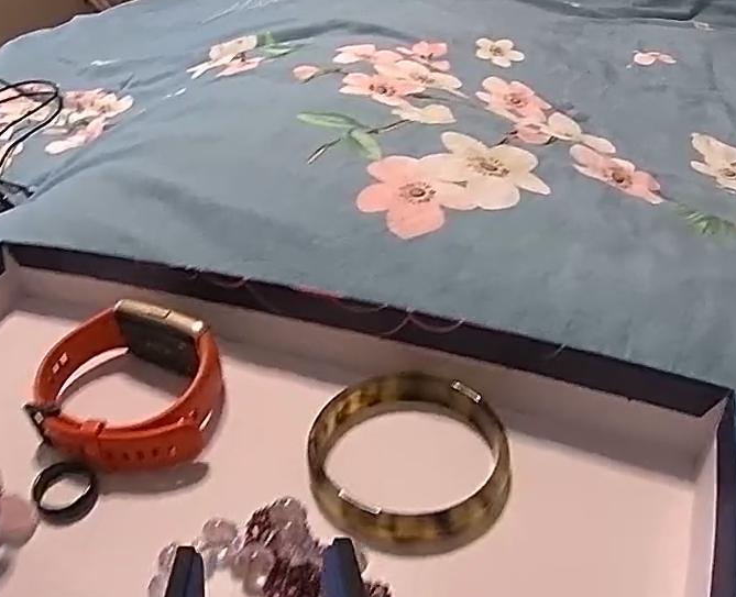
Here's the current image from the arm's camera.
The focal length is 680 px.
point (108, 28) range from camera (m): 1.129
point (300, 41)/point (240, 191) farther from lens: point (300, 41)
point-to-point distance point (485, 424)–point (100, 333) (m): 0.143
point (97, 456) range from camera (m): 0.197
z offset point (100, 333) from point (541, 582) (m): 0.070
